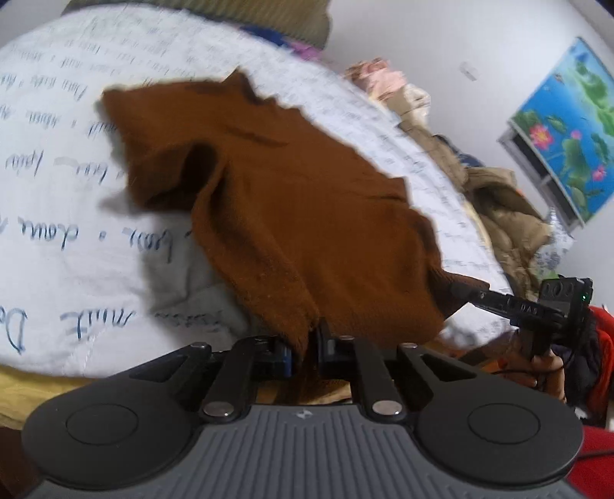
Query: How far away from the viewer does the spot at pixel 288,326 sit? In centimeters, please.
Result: 11.6 cm.
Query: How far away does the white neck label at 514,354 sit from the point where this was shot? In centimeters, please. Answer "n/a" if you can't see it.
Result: n/a
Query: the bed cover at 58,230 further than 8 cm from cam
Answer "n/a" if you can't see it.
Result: Yes.
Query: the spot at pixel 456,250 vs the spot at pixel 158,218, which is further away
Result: The spot at pixel 456,250.
